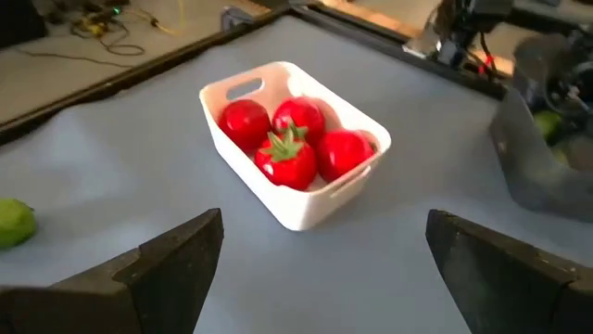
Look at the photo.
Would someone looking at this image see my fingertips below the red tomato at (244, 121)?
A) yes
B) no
A
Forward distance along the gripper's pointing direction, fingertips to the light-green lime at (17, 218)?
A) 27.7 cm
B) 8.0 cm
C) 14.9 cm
C
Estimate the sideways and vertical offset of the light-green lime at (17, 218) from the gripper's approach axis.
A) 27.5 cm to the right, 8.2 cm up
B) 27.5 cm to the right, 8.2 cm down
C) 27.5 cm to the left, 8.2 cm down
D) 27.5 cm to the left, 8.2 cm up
C
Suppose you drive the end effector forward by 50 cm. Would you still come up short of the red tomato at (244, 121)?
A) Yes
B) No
B
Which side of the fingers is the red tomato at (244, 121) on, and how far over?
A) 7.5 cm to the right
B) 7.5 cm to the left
B
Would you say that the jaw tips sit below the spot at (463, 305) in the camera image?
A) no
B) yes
A
